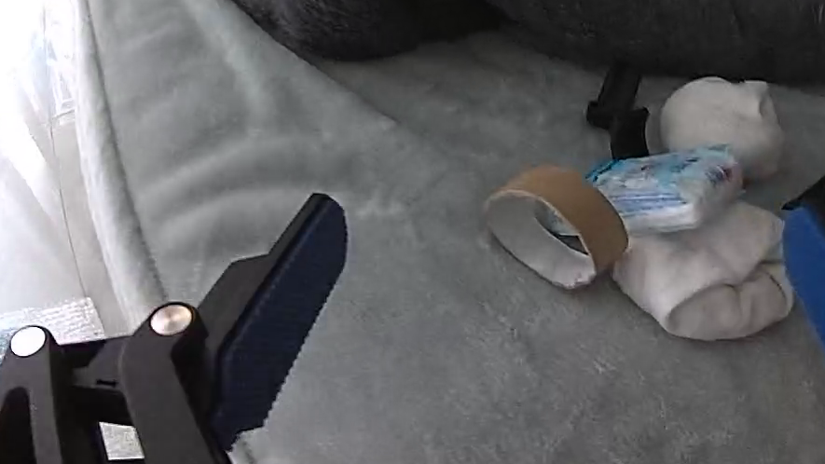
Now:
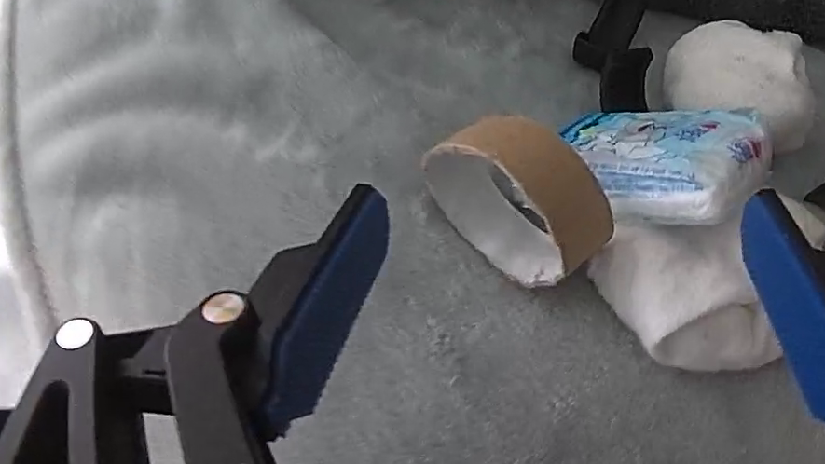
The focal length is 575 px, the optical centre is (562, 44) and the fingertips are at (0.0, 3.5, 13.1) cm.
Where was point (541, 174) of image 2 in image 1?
[573, 205]
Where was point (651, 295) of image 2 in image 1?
[658, 283]
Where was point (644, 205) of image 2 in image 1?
[647, 220]
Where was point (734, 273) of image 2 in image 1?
[719, 261]
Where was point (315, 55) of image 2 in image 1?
[389, 137]
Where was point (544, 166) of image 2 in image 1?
[574, 200]
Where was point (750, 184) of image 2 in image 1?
[724, 198]
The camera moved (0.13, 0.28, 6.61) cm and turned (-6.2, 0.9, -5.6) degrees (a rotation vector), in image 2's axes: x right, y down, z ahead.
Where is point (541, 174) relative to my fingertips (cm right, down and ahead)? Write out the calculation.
Match in image 1: (573, 205)
Lens distortion: small
Without the rotation = (573, 205) rotated by (6.2, -0.9, 5.6) degrees = (551, 140)
Disparity in y = 140 - 174 = -34 px
Pixels from centre = 140 - 44 = 96 px
Depth = (focal length * move down - pixels from centre * move ahead) / disparity = (575 * 0.28 - 96 * 6.61) / (-34) = (161 - 634.56) / (-34) = -473.56 / (-34) = 13.9 cm
Right of the camera = (x - centre x) * depth / focal length = (541 - 562) * 13.9 / 575 = -0.5 cm
Down from the camera = (y - centre y) * depth / focal length = (174 - 44) * 13.9 / 575 = 3.1 cm
Offset = (right, down, depth) - fingertips = (-0.5, 3.1, 13.9) - (0.0, 3.5, 13.1) = (-0.5, -0.4, 0.8) cm
Would the fingertips close on that exact spot? maybe
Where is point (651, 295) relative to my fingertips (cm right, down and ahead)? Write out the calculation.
Match in image 1: (658, 283)
Lens distortion: large, but it mostly cancels out here
Without the rotation = (658, 283) rotated by (6.2, -0.9, 5.6) degrees = (625, 220)
Disparity in y = 220 - 295 = -75 px
Pixels from centre = 220 - 44 = 176 px
Depth = (focal length * move down - pixels from centre * move ahead) / disparity = (575 * 0.28 - 176 * 6.61) / (-75) = (161 - 1163.36) / (-75) = -1002.36 / (-75) = 13.4 cm
Right of the camera ~ 2.2 cm
Down from the camera ~ 6.3 cm
Offset = (right, down, depth) - fingertips = (2.2, 6.3, 13.4) - (0.0, 3.5, 13.1) = (2.2, 2.8, 0.3) cm
Would the fingertips close on that exact spot? no
